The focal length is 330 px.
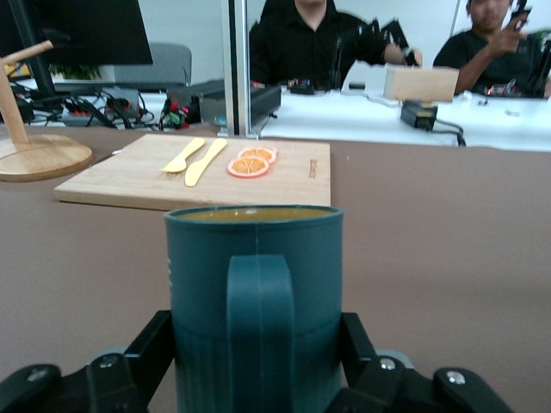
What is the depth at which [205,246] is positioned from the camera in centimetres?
10.7

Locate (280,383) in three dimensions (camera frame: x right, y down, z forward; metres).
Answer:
(0.001, 0.049, 0.095)

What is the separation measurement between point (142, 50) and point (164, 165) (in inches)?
24.62

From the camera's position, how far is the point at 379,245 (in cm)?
33.1

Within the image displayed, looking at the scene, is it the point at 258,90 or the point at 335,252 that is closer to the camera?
the point at 335,252

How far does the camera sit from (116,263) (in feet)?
0.979

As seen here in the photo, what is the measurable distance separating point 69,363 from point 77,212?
0.220m

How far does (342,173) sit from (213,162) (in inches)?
7.43

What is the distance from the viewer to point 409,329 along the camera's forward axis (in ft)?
0.782

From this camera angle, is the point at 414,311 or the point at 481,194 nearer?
the point at 414,311

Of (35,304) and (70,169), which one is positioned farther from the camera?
(70,169)

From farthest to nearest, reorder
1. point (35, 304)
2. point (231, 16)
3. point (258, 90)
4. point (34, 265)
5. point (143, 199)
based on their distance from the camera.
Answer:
point (258, 90)
point (231, 16)
point (143, 199)
point (34, 265)
point (35, 304)

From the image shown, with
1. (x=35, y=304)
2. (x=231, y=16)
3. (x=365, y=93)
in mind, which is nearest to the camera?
(x=35, y=304)

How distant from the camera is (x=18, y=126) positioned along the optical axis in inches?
22.02

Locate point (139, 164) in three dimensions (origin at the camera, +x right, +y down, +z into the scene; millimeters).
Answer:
(-196, -64, 468)

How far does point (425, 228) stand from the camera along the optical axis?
36.2 centimetres

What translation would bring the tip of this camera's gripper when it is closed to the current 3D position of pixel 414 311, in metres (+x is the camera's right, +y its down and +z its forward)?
(0.115, 0.015, 0.090)

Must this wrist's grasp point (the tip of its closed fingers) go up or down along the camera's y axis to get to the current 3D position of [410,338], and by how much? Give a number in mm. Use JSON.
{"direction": "down", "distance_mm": 27}

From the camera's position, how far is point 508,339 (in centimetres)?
23.1

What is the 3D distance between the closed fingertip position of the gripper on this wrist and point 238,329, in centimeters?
7.8

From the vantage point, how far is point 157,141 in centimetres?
56.4

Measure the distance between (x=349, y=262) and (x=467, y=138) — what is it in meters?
0.547

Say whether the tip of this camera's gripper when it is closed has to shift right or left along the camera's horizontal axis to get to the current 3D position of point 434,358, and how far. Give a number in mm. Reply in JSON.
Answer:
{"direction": "right", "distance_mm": 113}

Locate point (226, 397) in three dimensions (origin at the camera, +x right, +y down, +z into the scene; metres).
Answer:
(-0.017, 0.062, 0.110)

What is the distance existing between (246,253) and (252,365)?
1.27 inches

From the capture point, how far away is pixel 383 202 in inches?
16.33

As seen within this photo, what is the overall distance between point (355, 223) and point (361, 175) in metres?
0.145
